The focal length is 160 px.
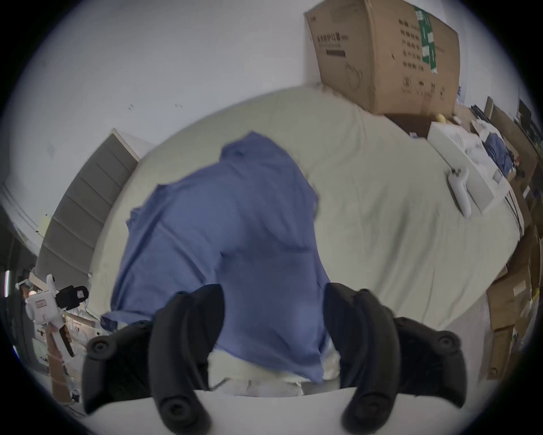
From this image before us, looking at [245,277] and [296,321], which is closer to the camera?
[296,321]

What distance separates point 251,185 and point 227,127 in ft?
1.45

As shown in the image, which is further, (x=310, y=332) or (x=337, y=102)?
(x=337, y=102)

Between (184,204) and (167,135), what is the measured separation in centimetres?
95.2

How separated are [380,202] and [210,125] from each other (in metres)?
0.83

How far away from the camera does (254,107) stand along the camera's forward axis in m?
0.68

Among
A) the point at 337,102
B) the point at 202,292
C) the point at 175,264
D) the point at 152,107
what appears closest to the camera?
the point at 202,292

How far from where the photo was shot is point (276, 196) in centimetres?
31.0

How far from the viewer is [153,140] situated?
0.93 meters

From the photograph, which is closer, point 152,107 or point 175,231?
point 175,231

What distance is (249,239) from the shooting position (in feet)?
0.94

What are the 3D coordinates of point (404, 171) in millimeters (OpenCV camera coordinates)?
(301, -105, 272)

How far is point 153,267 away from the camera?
0.32 metres

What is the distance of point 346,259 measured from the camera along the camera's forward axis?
0.741 feet

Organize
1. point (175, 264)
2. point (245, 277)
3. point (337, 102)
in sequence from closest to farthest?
point (245, 277) → point (175, 264) → point (337, 102)

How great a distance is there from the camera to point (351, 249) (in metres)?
0.23

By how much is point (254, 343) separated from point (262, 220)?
0.673 ft

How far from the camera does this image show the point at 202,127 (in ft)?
2.45

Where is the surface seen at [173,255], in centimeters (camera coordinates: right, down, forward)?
(-22.0, 8.5, 31.5)

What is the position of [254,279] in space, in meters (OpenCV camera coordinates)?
(-0.027, 0.096, 0.242)

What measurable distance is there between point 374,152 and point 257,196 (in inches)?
12.04

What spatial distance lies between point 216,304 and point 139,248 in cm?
46.3

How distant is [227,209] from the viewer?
329mm
